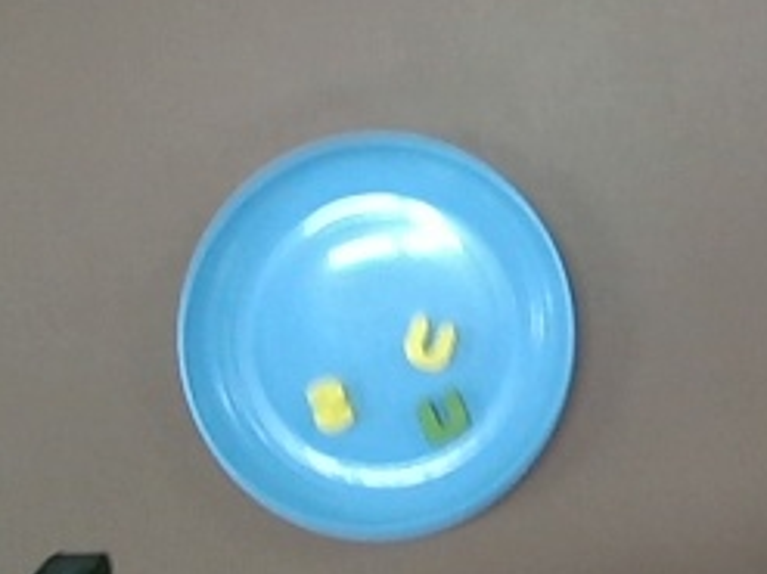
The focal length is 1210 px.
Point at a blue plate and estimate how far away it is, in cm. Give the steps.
Location: (293, 265)
Edges: (377, 134), (377, 541)
Span in pixels = 541 - 134 = 407 px
Actual span: about 20.1 cm
Depth = focal length * actual span / span in pixels = 1210 * 20.1 / 407 = 59.8 cm
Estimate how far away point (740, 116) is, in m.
0.632
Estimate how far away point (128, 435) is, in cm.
61.9
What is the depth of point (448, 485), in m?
0.599
